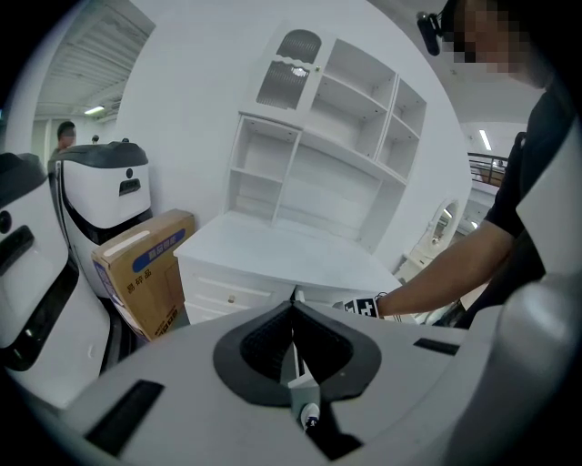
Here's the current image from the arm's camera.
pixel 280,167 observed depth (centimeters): 80.9
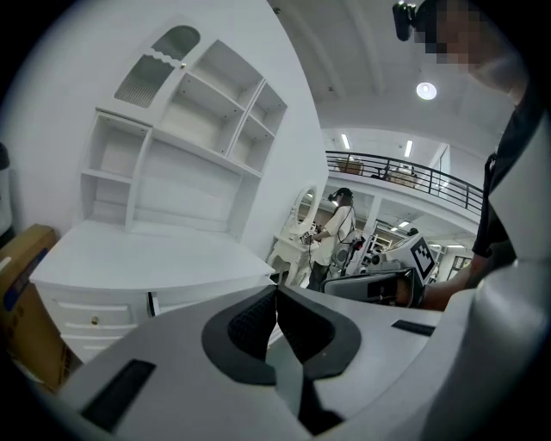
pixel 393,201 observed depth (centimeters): 282.2
